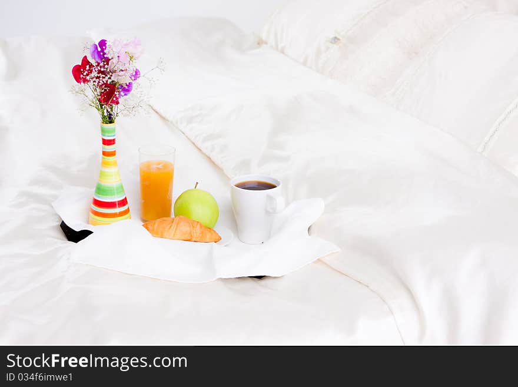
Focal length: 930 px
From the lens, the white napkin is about 1.46 m away.
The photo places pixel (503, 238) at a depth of 1.43 m.
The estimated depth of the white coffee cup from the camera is 1.54 m.
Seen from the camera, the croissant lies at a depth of 1.50 m.
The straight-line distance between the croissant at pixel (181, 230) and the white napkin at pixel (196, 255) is 0.06 m.
